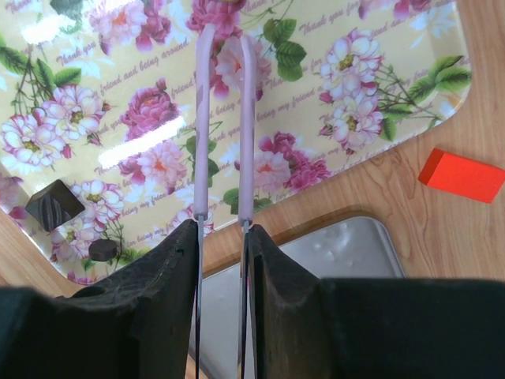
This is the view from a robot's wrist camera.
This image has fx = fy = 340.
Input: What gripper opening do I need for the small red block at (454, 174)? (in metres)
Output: 0.025 m
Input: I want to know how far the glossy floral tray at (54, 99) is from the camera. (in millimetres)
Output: 206 mm
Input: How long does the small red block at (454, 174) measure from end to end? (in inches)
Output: 2.1 in
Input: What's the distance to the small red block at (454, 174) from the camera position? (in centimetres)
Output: 22.2 cm
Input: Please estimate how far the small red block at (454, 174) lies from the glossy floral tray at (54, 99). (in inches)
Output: 10.2 in
